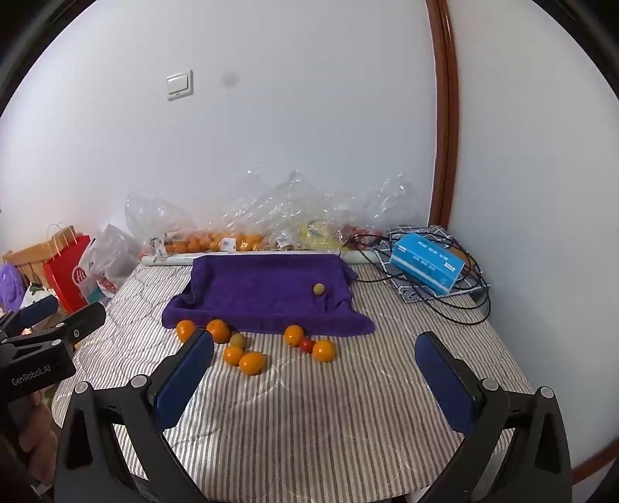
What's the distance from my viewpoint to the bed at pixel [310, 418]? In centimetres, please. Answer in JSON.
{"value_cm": 26.8}
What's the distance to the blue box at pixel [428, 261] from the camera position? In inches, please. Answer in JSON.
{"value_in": 18.1}
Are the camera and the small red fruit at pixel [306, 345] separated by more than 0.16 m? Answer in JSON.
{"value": true}
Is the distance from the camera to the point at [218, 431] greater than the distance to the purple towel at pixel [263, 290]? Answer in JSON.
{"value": false}
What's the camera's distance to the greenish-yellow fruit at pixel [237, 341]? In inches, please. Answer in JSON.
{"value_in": 14.2}
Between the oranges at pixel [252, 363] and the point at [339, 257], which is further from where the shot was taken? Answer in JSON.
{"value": "point at [339, 257]"}
